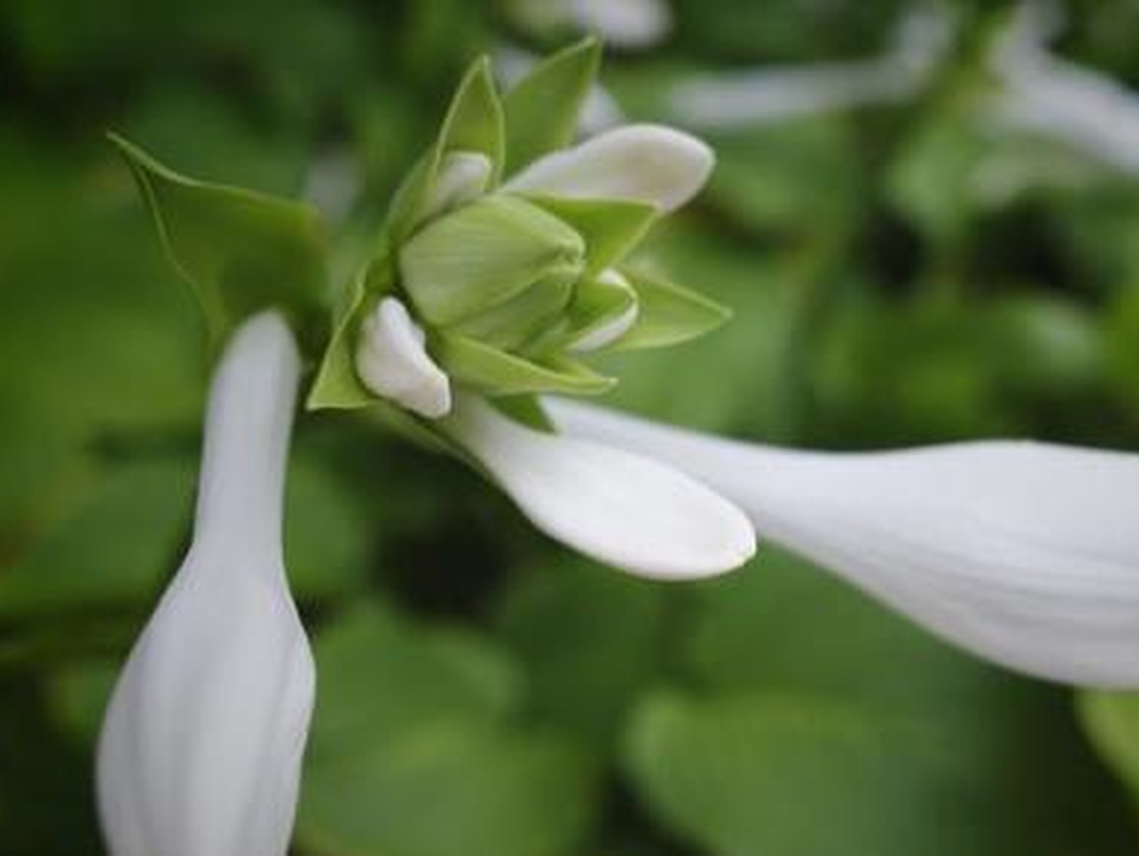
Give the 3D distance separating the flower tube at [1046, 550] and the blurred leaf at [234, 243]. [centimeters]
8.0
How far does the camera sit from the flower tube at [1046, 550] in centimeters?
20.8
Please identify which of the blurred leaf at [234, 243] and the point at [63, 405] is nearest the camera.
blurred leaf at [234, 243]
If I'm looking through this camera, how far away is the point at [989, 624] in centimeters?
20.9
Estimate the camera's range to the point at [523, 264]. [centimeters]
21.0
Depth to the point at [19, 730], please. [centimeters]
29.6
